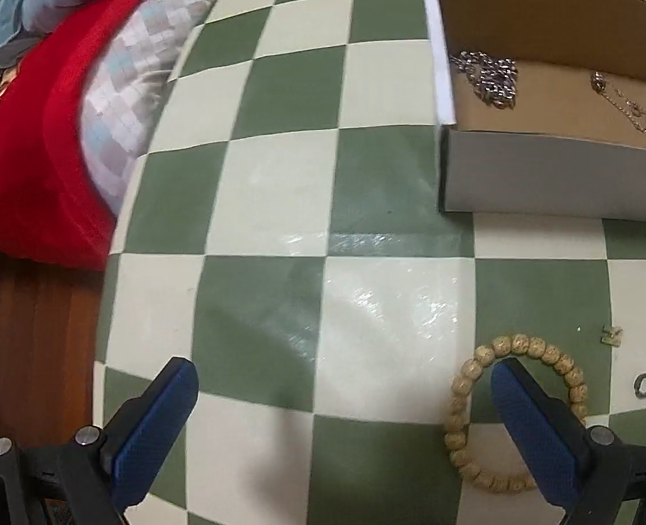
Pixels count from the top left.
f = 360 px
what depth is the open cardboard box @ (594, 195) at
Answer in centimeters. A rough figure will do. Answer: About 13 cm.
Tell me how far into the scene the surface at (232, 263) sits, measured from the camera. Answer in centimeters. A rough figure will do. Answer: About 20 cm.
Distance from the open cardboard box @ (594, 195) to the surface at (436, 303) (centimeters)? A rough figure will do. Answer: About 9 cm.
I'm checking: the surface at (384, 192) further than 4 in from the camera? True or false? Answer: True.
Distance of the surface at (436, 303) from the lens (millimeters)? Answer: About 162 mm.
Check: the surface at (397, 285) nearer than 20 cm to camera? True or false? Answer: True.
